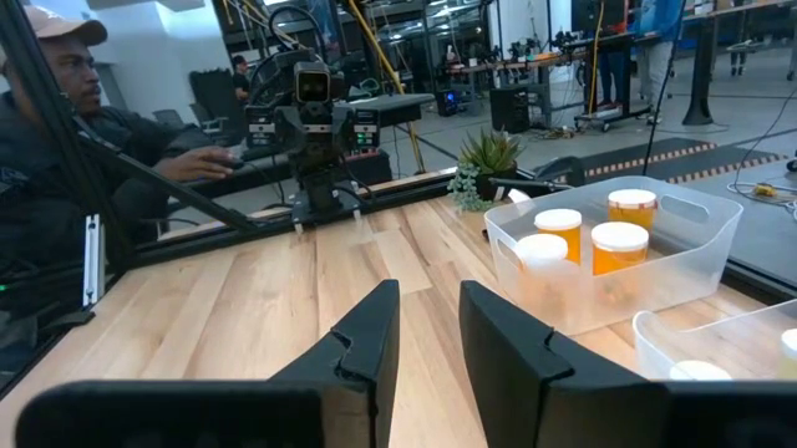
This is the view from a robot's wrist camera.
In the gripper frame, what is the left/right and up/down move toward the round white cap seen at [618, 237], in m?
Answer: It's 0.18 meters right and 0.08 meters down.
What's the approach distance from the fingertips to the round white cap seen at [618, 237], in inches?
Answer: Estimated 9 inches.
